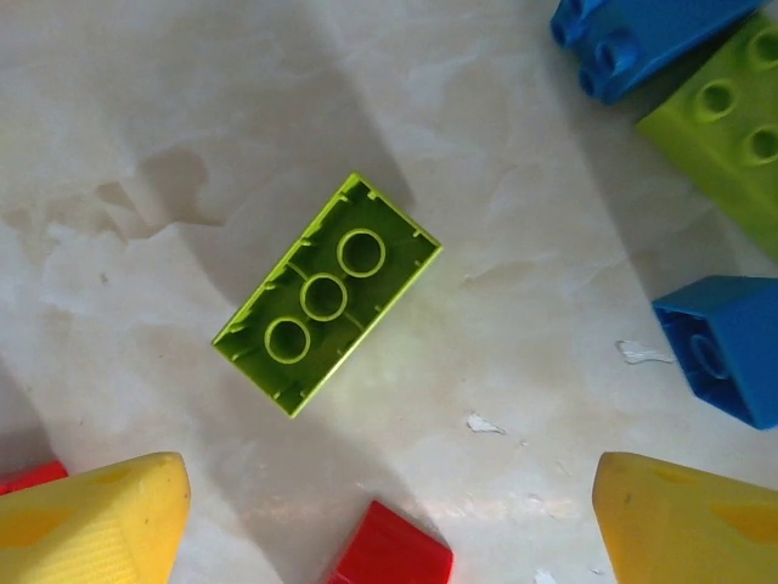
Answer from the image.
Keeping the upturned lime brick at 326,296 visible while masking the loose blue brick at 717,353, from which side of the image should a card slide in: left or right?

right

Moving a pointer rightward across the image, is the loose blue brick at 717,353 reached after the upturned lime brick at 326,296?

yes

